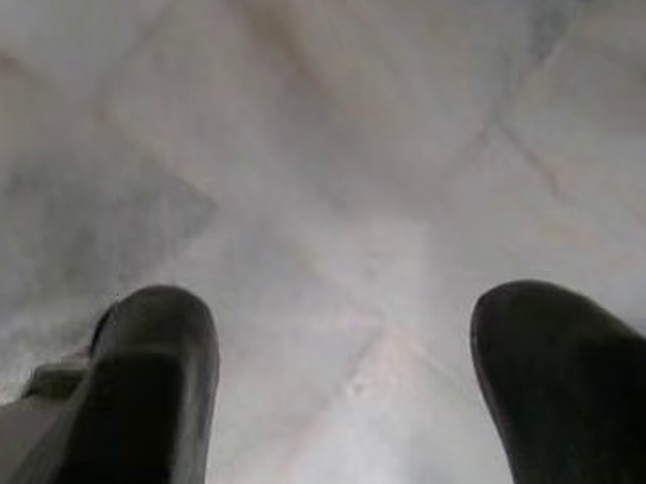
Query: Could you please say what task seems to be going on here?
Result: No clear task is visible; the gripper is simply over a bare, pale surface with nothing in its grasp.
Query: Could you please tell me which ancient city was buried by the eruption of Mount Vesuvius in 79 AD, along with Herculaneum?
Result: Pompeii
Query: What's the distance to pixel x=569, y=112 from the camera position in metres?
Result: 0.623
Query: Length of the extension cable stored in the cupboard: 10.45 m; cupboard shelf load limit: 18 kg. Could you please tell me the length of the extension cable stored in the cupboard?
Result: The extension cable is 10.45 m long.
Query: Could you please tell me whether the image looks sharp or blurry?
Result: The image looks rather soft and blurry.
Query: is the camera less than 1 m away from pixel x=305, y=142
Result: Yep.
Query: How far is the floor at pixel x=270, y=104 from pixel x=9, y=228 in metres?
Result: 0.243
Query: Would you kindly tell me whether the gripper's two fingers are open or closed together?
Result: The two fingers are open, with a clear gap between them.
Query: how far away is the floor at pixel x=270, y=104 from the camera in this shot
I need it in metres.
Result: 0.601
